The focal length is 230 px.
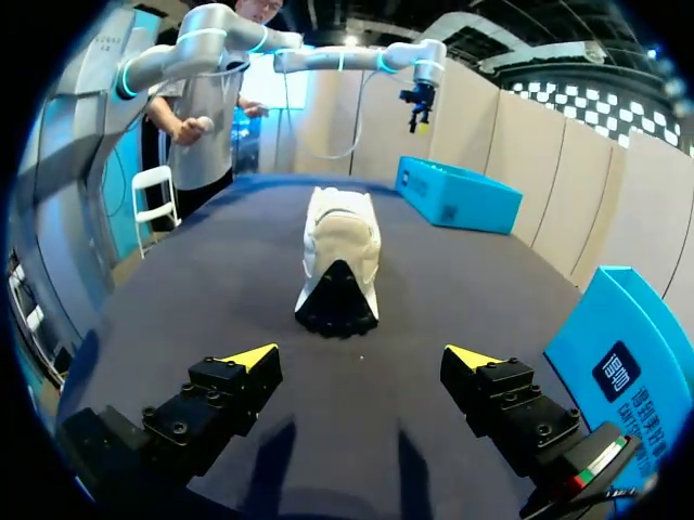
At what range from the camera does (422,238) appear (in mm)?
481

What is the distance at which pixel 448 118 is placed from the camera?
5.342ft

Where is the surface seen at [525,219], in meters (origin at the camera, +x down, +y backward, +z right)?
(-0.525, -2.032, 1.810)

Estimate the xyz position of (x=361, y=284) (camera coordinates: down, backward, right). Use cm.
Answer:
(1.7, -21.9, -0.1)

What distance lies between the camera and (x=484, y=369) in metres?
0.073

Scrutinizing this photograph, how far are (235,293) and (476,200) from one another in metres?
0.581

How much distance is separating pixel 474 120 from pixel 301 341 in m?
2.410

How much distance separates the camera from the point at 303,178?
0.881 metres

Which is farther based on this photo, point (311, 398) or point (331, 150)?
point (331, 150)

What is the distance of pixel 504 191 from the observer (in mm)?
530

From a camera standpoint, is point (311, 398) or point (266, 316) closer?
point (311, 398)

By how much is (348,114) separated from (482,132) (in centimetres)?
133.9

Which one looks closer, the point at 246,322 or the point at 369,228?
the point at 369,228

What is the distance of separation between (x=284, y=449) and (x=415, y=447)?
10.3cm

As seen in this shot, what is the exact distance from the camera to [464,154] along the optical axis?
1.881 meters

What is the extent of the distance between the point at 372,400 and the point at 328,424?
0.147 ft

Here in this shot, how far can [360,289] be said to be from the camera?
0.221 m

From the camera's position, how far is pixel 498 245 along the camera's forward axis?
0.526 meters

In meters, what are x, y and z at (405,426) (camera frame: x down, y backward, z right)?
(0.133, -0.154, 0.036)

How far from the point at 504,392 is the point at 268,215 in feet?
1.778

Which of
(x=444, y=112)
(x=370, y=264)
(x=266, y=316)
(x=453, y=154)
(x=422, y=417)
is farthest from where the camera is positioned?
(x=453, y=154)

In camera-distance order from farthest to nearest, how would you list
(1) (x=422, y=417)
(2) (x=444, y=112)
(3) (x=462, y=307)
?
1. (2) (x=444, y=112)
2. (3) (x=462, y=307)
3. (1) (x=422, y=417)

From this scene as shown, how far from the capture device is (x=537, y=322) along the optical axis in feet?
0.913
